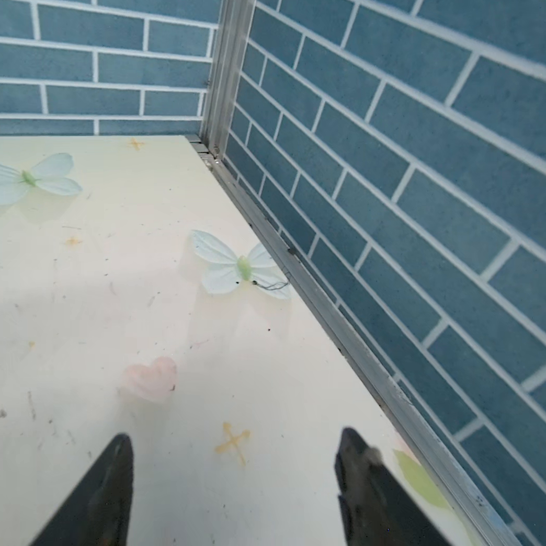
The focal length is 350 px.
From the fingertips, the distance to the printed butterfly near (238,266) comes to 10.3 inches.
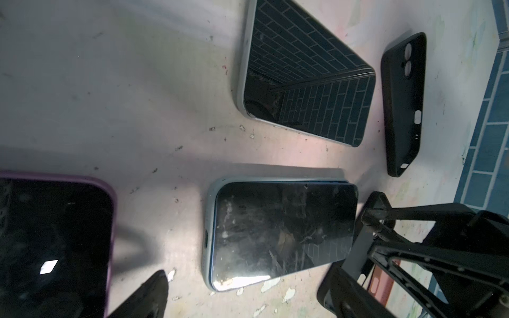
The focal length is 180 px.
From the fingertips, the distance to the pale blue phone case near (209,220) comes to 1.4 inches.
